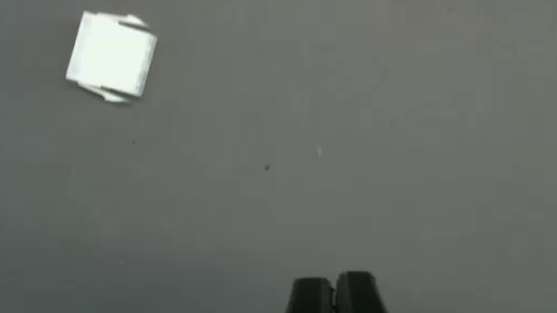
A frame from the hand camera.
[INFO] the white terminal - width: 1.1 inches
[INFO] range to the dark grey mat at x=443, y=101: 9.5 inches
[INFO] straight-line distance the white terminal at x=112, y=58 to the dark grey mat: 4.7 inches
